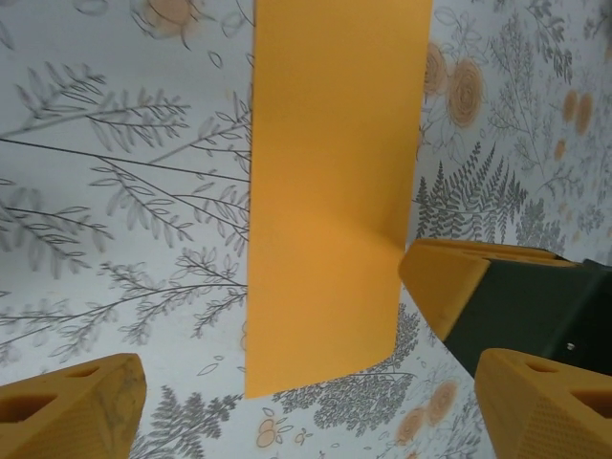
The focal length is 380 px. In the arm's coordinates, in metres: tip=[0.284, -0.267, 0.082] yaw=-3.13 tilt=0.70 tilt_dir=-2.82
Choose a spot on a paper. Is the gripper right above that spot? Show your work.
Paper: at (330, 191)
Where the gripper would land: (194, 285)
Gap right in the picture ≈ 0.070 m
Gap up in the picture ≈ 0.029 m
Picture right, in the arm's axes = (cos(yaw), sin(yaw)) = (cos(-3.13), sin(-3.13)) = (-1.000, -0.012)
Picture up, in the arm's axes = (-sin(yaw), cos(yaw)) = (0.012, -1.000)
Move = gap right * picture right + gap up * picture up = 0.070 * (-1.000, -0.012) + 0.029 * (0.012, -1.000) = (-0.070, -0.030) m
New position = tip + move = (0.284, -0.267) + (-0.070, -0.030) = (0.214, -0.297) m
Length of the move = sqrt((-0.070)^2 + (-0.030)^2) = 0.076 m
Lined up (within 0.02 m)? 0.076 >= 0.02, so no
